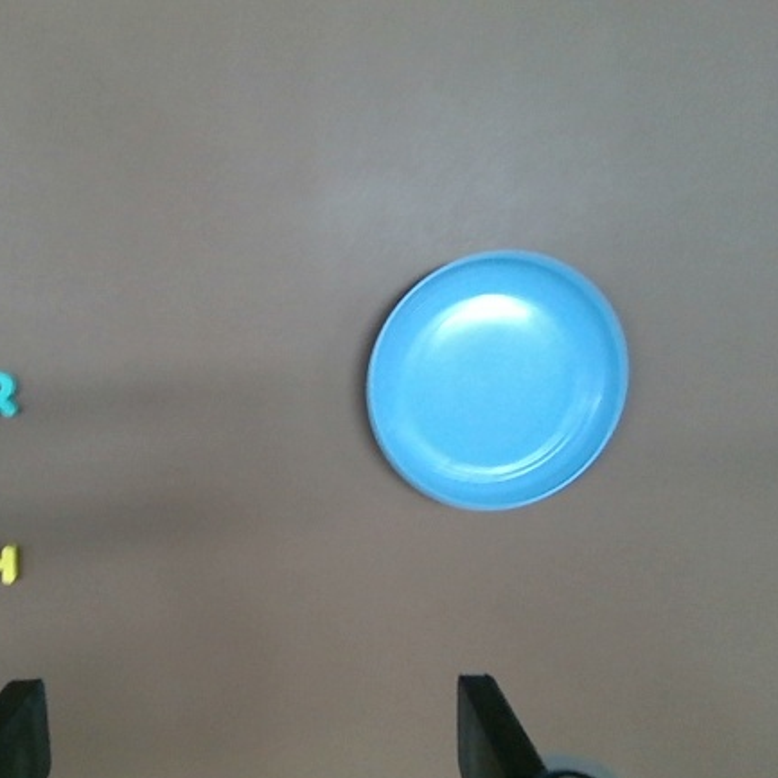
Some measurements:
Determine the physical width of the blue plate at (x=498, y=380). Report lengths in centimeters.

~19.9 cm.

